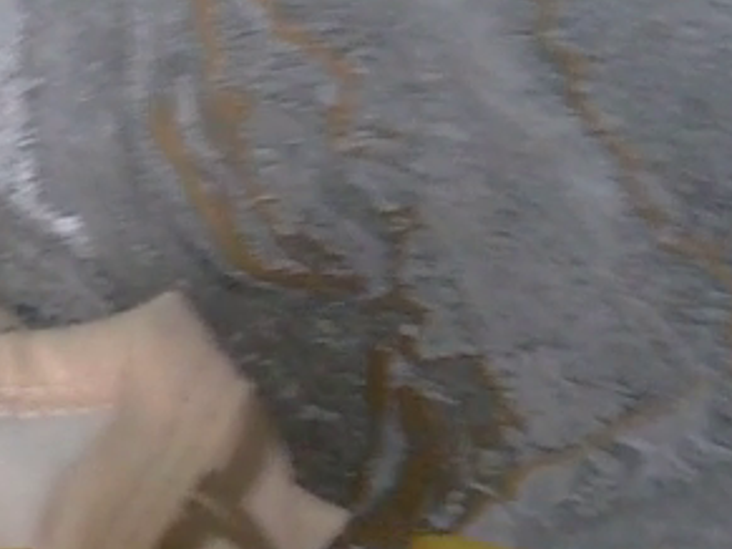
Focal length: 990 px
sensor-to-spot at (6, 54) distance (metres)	0.128
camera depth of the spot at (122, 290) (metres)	0.131
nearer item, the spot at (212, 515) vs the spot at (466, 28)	spot at (212, 515)
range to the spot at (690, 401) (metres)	0.135
